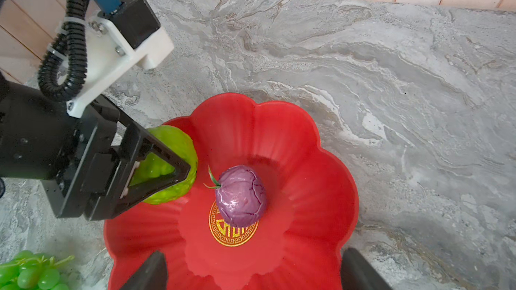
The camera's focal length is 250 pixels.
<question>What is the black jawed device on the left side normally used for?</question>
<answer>Gripping and moving objects</answer>
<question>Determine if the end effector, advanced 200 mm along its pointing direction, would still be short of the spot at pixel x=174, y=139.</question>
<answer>no</answer>
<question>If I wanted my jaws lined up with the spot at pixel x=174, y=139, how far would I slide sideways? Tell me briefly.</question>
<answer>Close to 71 mm to the left.</answer>
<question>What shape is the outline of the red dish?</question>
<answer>Like a flower, with a scalloped edge</answer>
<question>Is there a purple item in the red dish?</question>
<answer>Yes, there is</answer>
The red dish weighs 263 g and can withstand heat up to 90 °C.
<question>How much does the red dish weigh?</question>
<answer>263 g</answer>
